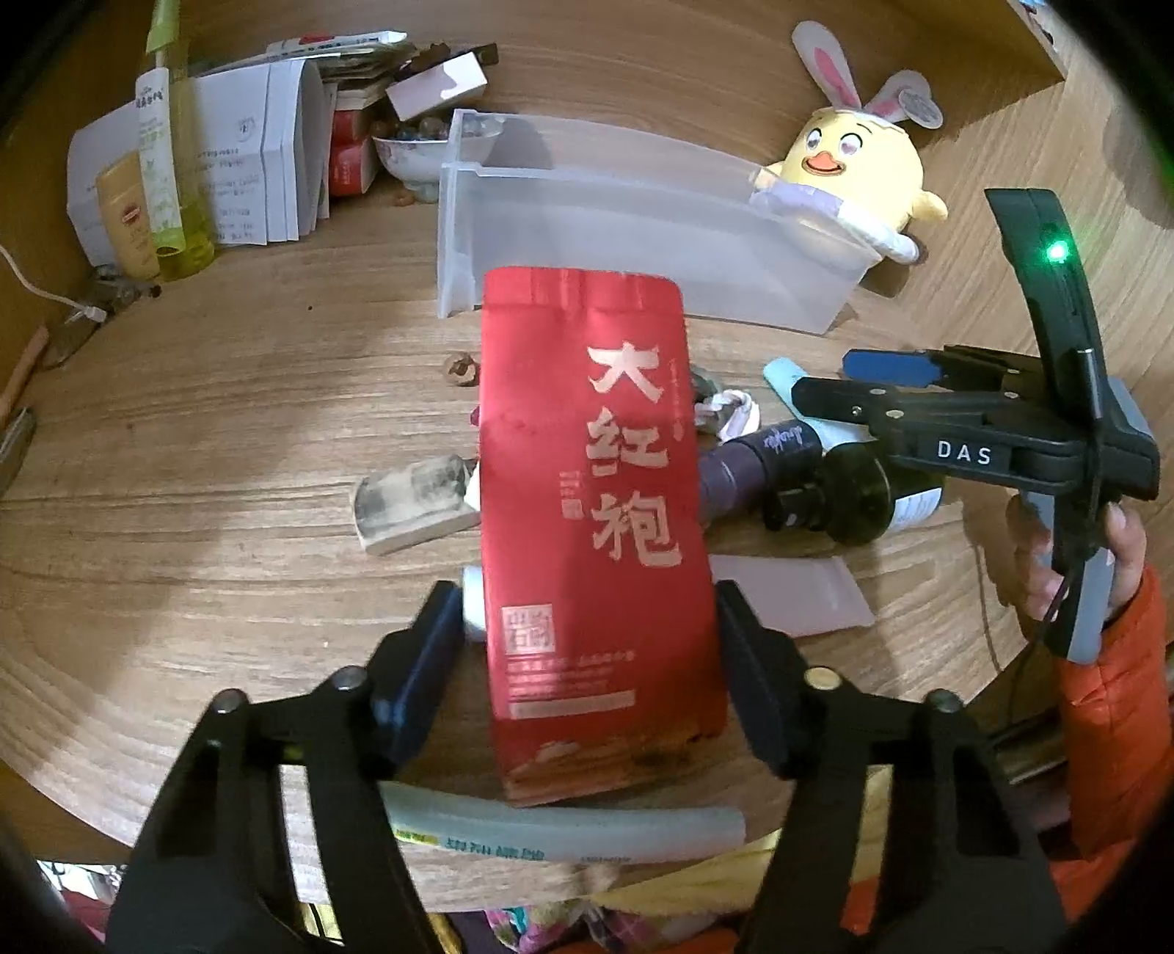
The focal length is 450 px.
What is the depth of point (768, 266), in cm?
21.8
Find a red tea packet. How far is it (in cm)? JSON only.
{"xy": [591, 507], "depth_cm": 10.3}
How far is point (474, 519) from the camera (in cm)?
13.8
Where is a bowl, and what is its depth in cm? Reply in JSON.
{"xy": [412, 158], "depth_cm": 25.3}
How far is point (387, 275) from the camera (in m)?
0.217
